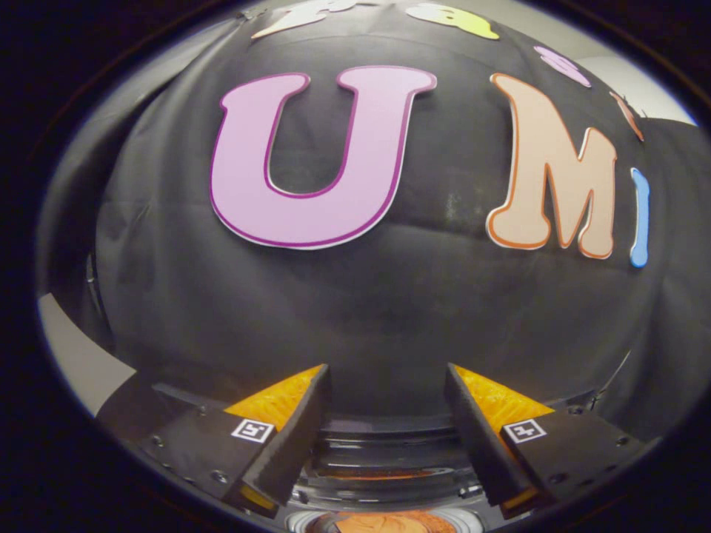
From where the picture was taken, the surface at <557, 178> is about 211 mm away.
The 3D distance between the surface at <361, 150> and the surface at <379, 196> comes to 64 mm.
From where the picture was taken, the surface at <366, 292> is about 295 mm away.
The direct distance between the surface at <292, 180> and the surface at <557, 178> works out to 336 mm.
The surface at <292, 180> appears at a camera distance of 271 mm.
